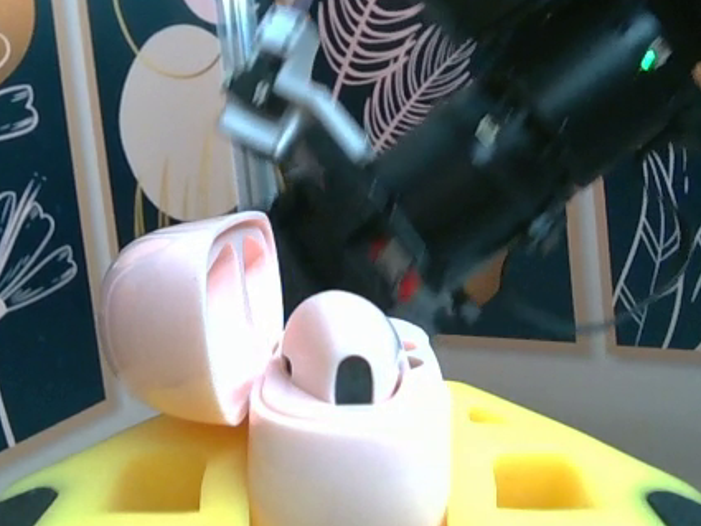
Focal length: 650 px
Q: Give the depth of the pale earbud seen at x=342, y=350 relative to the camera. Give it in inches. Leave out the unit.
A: 2.5
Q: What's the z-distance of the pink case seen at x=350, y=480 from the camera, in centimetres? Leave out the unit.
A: 5.6
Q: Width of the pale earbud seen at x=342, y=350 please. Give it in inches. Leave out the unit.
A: 0.5
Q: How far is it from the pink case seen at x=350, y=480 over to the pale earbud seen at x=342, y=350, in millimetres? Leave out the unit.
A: 11
